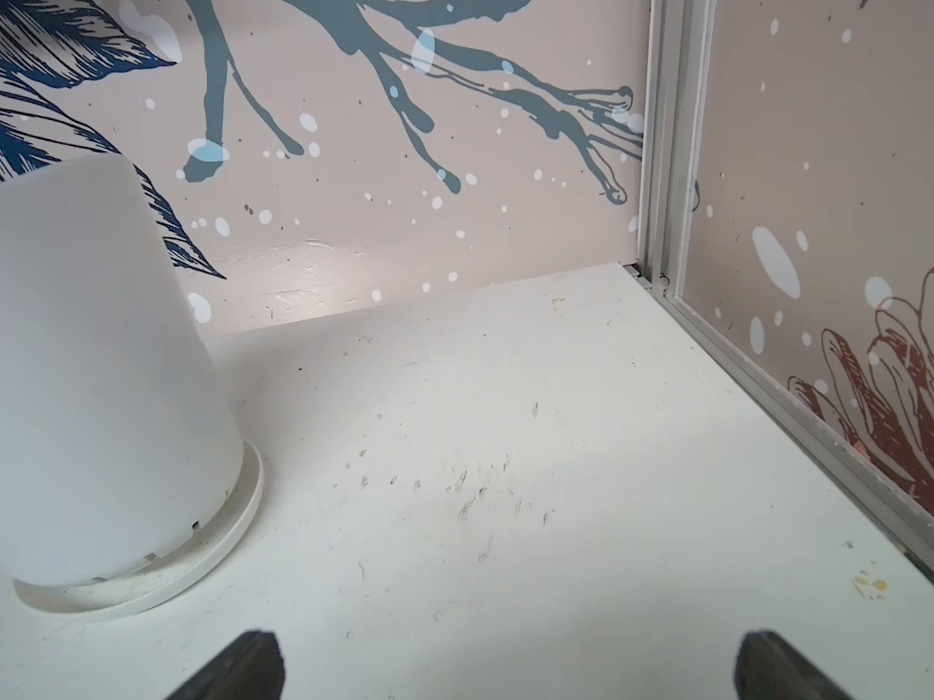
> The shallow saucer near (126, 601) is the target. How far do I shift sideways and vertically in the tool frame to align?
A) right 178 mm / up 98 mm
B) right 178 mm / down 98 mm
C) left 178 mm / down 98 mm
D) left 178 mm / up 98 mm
C) left 178 mm / down 98 mm
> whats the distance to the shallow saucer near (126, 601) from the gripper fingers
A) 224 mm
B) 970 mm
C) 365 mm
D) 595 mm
A) 224 mm
